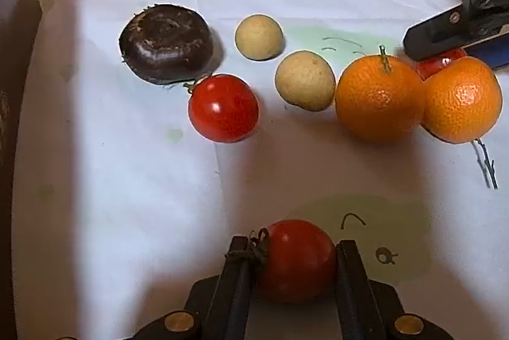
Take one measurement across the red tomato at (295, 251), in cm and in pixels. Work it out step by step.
Real size ≈ 2.7 cm
Edges: (295, 219), (295, 304)
Apparent size = 304 - 219 = 85 px
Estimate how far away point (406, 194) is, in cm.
15.2
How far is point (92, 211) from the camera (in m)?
0.127
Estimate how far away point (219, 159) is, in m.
0.152
